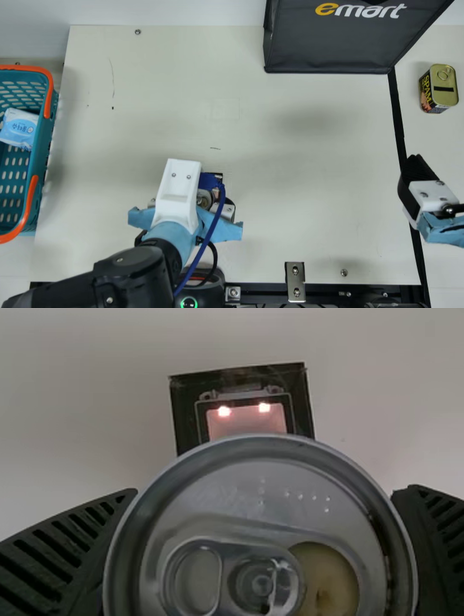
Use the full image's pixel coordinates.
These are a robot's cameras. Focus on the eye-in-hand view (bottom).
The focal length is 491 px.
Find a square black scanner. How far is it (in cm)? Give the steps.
Location: (243, 390)
Endpoints: (172, 415), (309, 397)
Size in the image = √((309 - 172)² + (415 - 397)²) = 138 px
True size ≈ 7.0 cm
Distance from the camera = focal length · true size / size in the image = 491 · 7.0 / 138 = 24.9 cm
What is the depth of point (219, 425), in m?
0.249
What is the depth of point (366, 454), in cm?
25.6
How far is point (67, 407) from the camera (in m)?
0.242
